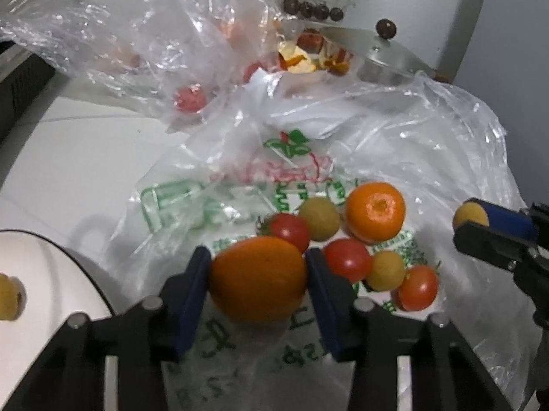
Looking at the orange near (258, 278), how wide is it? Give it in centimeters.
4.1 cm

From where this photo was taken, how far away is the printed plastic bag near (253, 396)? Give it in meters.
0.096 m

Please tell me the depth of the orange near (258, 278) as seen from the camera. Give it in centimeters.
9.8 cm

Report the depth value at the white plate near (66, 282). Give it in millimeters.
98 mm

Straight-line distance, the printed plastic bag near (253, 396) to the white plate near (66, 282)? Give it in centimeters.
10.6 cm

